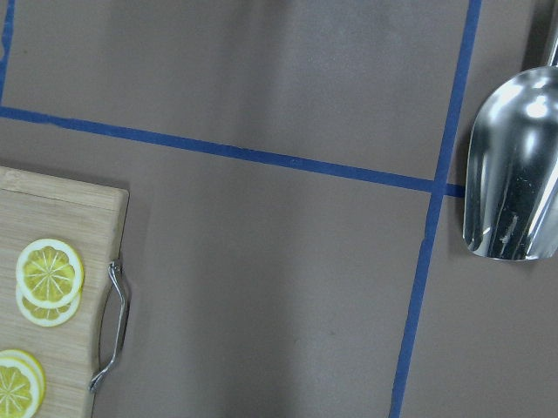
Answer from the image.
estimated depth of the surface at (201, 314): 356 mm
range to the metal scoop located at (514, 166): 312 mm
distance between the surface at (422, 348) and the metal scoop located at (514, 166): 166 mm
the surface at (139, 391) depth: 361 mm
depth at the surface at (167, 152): 356 mm
